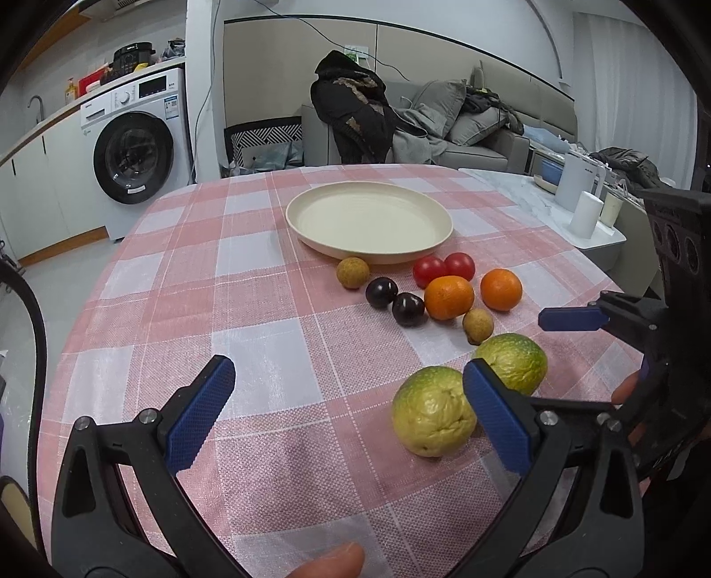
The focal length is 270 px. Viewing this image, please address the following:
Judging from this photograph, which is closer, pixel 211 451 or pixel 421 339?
pixel 211 451

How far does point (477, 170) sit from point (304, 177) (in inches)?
32.29

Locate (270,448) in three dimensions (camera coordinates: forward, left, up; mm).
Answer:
(131, 45, -99)

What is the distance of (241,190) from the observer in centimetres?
43.9

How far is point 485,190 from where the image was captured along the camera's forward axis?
500mm

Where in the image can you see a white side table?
(600, 236)

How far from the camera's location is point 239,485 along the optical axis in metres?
0.110

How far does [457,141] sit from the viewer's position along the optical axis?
1443mm

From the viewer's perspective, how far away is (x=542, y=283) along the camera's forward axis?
260 mm

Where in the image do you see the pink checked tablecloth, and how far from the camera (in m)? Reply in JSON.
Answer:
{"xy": [267, 311], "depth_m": 0.219}

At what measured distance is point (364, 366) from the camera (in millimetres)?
182

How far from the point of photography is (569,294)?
0.809ft

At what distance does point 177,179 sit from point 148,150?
31.2cm

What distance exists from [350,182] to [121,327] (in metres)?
0.349

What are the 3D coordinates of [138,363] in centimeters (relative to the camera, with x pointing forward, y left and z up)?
(16.3, 16.8, -6.8)

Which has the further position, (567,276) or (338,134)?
(338,134)

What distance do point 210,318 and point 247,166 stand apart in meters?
1.764

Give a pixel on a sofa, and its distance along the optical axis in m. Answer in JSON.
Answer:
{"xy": [467, 129], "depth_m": 1.412}

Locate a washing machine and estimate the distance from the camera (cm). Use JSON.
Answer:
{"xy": [133, 147], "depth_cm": 103.4}

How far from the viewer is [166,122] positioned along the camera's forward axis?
2.987 ft

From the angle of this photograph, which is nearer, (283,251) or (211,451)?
(211,451)

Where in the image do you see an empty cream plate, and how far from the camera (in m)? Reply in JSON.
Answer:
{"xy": [369, 222], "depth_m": 0.339}
